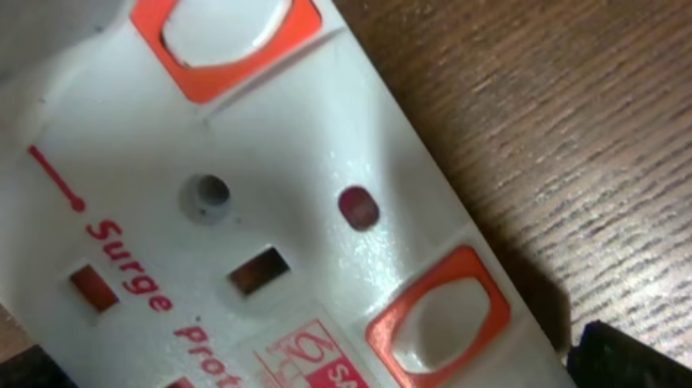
Q1. Please report the distance between the fingertips and the socket at (256,228). No need to be exact.
A1. About 4cm

Q2. Please report the distance between the fingertips and the red switch at (429,320). No need to be exact.
A2. About 3cm

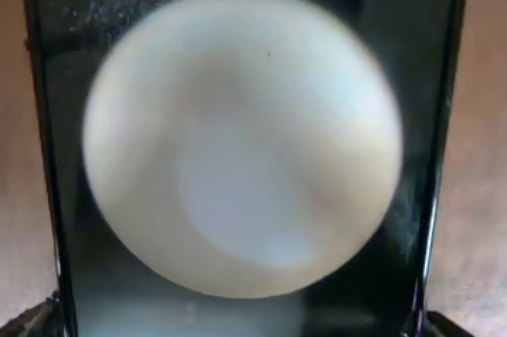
Q3. Please report the distance between the fingertips and the glossy phone at (247,170). No need to be exact.
A3. About 3cm

